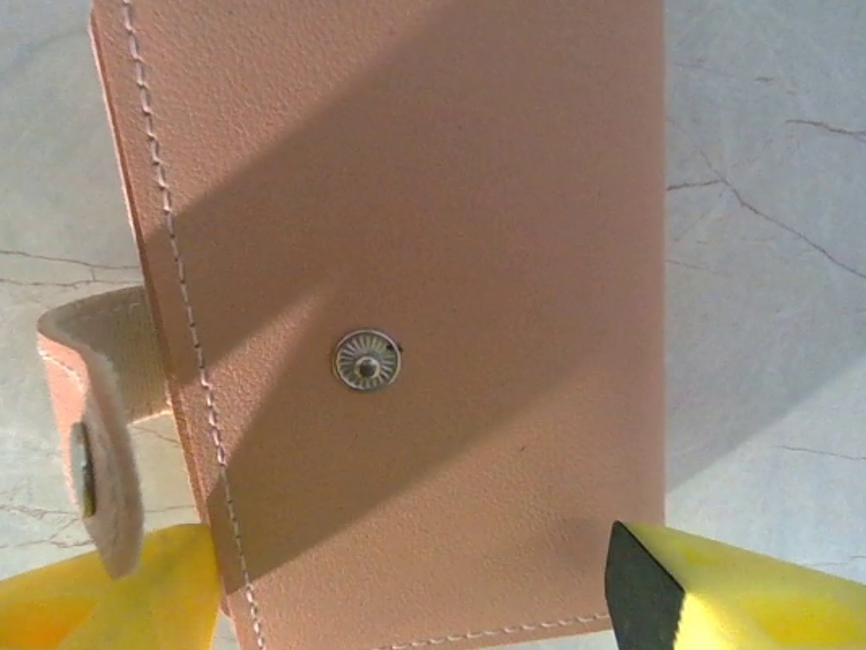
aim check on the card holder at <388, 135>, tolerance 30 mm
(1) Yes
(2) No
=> 2
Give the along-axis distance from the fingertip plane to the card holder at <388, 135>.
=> 10 mm
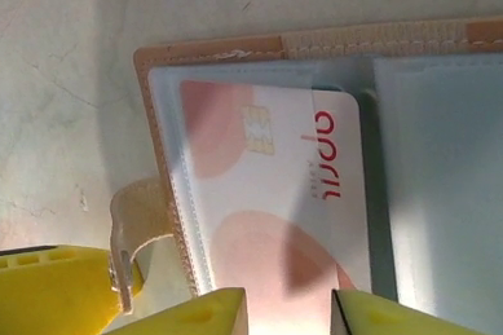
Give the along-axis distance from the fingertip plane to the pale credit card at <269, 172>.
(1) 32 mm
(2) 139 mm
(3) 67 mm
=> 1
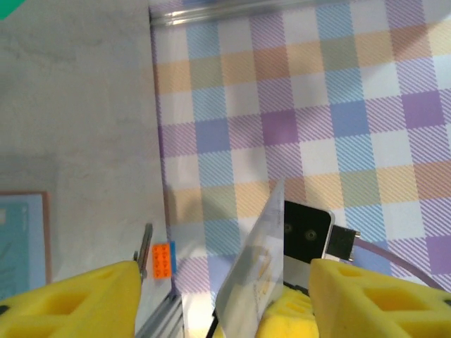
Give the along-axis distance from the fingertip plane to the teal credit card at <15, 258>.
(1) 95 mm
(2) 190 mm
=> 1
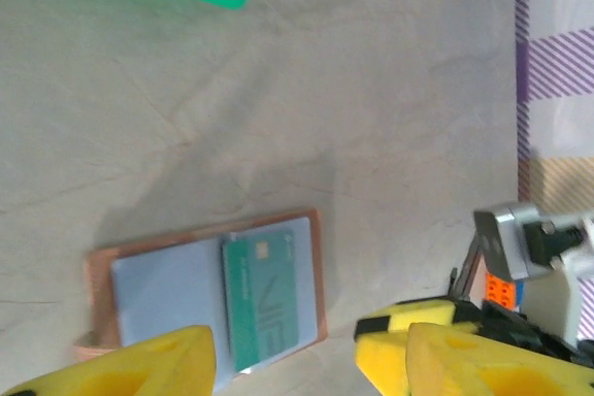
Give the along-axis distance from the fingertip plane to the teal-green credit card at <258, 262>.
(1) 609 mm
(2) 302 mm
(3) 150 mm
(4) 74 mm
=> 3
